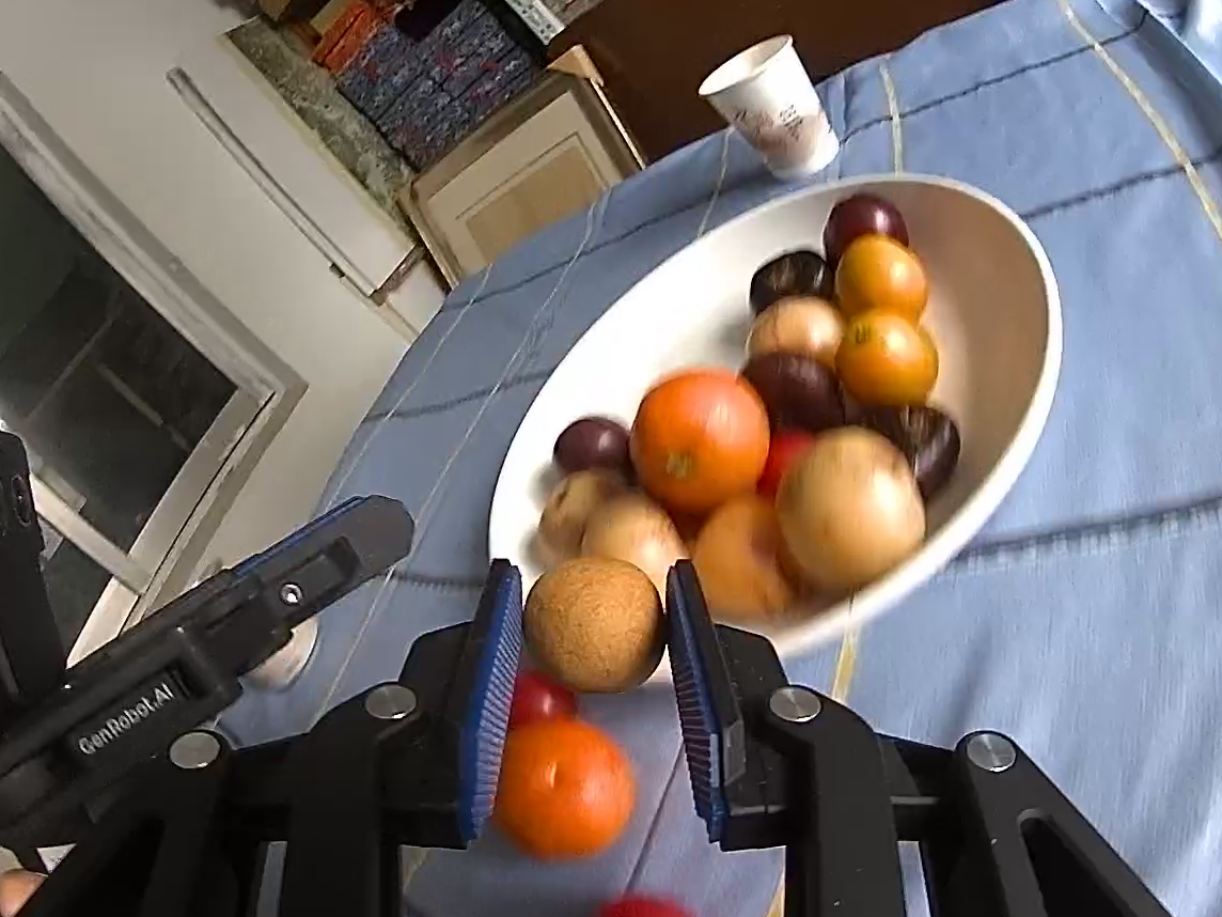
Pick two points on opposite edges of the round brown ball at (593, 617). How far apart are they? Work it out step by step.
Actual size ≈ 2.6 cm
Endpoints: (593, 557), (593, 692)
Size in pixels = 692 − 557 = 135 px
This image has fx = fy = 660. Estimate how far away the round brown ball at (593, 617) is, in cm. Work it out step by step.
Depth = focal length × actual size / size in pixels = 660 × 2.6 / 135 = 12.7 cm
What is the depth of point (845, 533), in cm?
16.3
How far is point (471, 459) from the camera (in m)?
0.449
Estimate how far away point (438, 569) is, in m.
0.382
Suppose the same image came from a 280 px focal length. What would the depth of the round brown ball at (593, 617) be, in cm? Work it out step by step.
Depth = focal length × actual size / size in pixels = 280 × 2.6 / 135 = 5.4 cm
